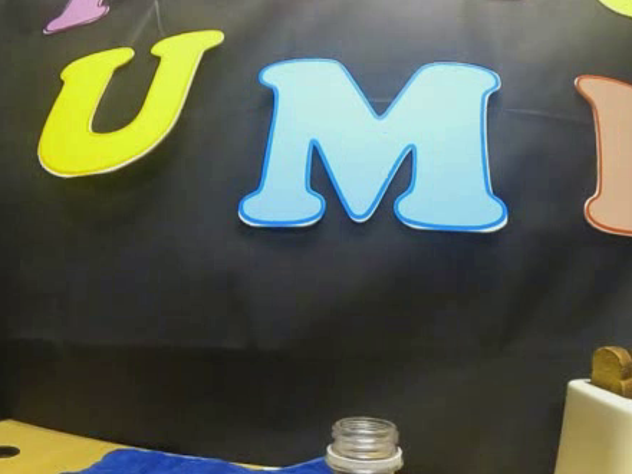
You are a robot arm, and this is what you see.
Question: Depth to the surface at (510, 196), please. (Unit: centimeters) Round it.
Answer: 58 cm.

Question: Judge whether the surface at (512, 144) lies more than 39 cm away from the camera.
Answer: Yes.

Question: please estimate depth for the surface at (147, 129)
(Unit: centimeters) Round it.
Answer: 71 cm.

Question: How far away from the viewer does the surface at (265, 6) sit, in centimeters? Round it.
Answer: 77 cm.

